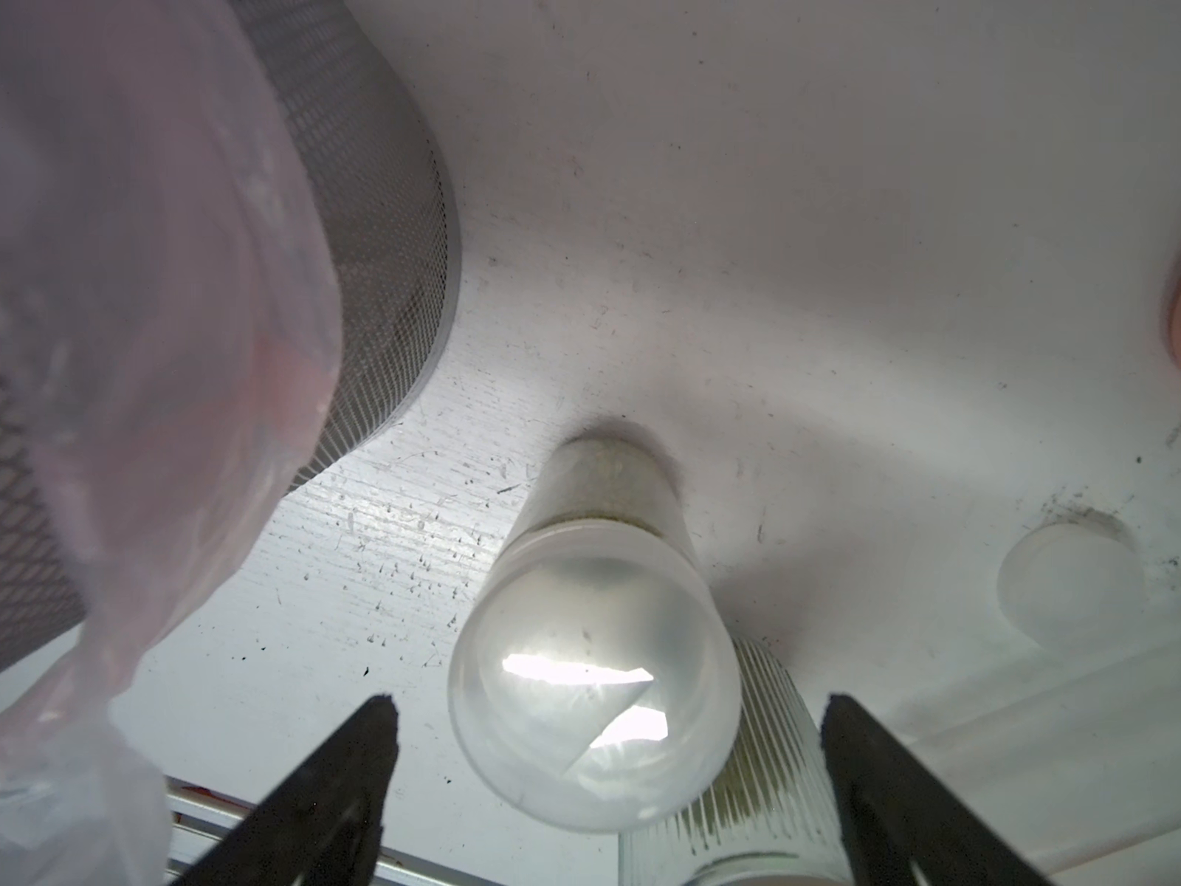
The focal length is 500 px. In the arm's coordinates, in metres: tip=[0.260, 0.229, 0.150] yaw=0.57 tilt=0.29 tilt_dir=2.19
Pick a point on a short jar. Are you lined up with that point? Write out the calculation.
Short jar: at (593, 689)
Where the gripper would land: (609, 684)
Gap right in the image ≈ -0.003 m
Gap up in the image ≈ -0.001 m
Image right, in the arm's axes = (cos(yaw), sin(yaw)) = (cos(0.57), sin(0.57)) = (0.842, 0.540)
Image up, in the arm's axes = (-sin(yaw), cos(yaw)) = (-0.540, 0.842)
Move = gap right × image right + gap up × image up = -0.003 × (0.842, 0.540) + (-0.001) × (-0.540, 0.842) = (-0.002, -0.002) m
Goal = tip + move = (0.260, 0.229) + (-0.002, -0.002) = (0.258, 0.227) m
Length of the move = √((-0.002)² + (-0.002)²) = 0.003 m
Lined up (within 0.02 m)? 0.003 < 0.02, so yes
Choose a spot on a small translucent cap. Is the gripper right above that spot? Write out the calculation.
Small translucent cap: at (1068, 583)
Where the gripper would land: (609, 684)
Gap right in the image ≈ 0.218 m
Gap up in the image ≈ -0.038 m (measured parallel to the ground, though from here the point appears above the landing spot)
Image right, in the arm's axes = (cos(yaw), sin(yaw)) = (cos(0.57), sin(0.57)) = (0.842, 0.540)
Image up, in the arm's axes = (-sin(yaw), cos(yaw)) = (-0.540, 0.842)
Move = gap right × image right + gap up × image up = 0.218 × (0.842, 0.540) + (-0.038) × (-0.540, 0.842) = (0.204, 0.086) m
Goal = tip + move = (0.260, 0.229) + (0.204, 0.086) = (0.464, 0.315) m
Length of the move = √(0.204² + 0.086²) = 0.221 m
Lined up (within 0.02 m)? 0.221 ≥ 0.02, so no
